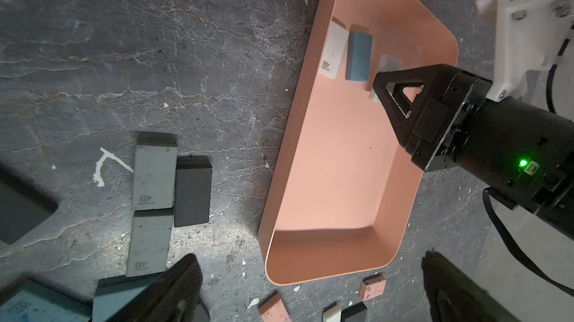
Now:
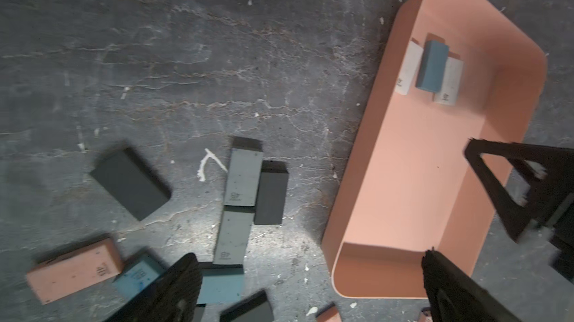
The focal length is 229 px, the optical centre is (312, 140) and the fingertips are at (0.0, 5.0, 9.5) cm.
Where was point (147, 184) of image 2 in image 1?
[15, 198]
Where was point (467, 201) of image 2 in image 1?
[397, 178]
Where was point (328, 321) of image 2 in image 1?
[270, 310]
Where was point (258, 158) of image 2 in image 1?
[171, 154]
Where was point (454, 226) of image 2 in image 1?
[387, 202]
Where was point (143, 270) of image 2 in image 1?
[26, 300]
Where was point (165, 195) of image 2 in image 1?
[46, 208]
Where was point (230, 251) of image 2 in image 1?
[146, 260]
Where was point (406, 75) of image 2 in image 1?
[333, 59]
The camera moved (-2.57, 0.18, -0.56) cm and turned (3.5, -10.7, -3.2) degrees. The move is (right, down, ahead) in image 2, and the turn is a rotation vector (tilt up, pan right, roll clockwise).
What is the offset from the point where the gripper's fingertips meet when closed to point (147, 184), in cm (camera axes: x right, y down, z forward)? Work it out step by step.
In image 1: (15, 198)
Lens distortion: small
Without the rotation = (15, 198) rotated by (-3.5, 10.7, 3.2) degrees = (103, 188)
Parallax in x = 103 − 147 = -44 px
Pixels from centre = 103 − 312 = -209 px
Depth = (focal length × move right − pixels from centre × move ahead) / parallax = (229 × (-2.57) − (-209) × (-0.56)) / (-44) = (-588.53 − 117.04) / (-44) = -705.57 / (-44) = 16.0 cm
Right of the camera ≈ -11.6 cm
Down from the camera ≈ 2.9 cm
From the fingertips = (right, down, depth) − fingertips = (-11.6, 2.9, 16.0) − (0.0, 5.0, 9.5) = (-11.6, -2.1, 6.5) cm
Between the fingers? no
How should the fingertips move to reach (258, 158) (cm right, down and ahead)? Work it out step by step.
In image 1: (171, 154)
Lens distortion: small
Without the rotation = (171, 154) rotated by (-3.5, 10.7, 3.2) degrees = (223, 160)
Parallax in x = 223 − 258 = -35 px
Pixels from centre = 223 − 312 = -89 px
Depth = (focal length × move right − pixels from centre × move ahead) / parallax = (229 × (-2.57) − (-89) × (-0.56)) / (-35) = (-588.53 − 49.84) / (-35) = -638.37 / (-35) = 18.2 cm
Right of the camera = (x − centre x) × depth / focal length = (258 − 312) × 18.2 / 229 = -4.3 cm
Down from the camera = (y − centre y) × depth / focal length = (158 − 140) × 18.2 / 229 = 1.4 cm
From the fingertips = (right, down, depth) − fingertips = (-4.3, 1.4, 18.2) − (0.0, 5.0, 9.5) = (-4.3, -3.6, 8.7) cm
Between the fingers? no
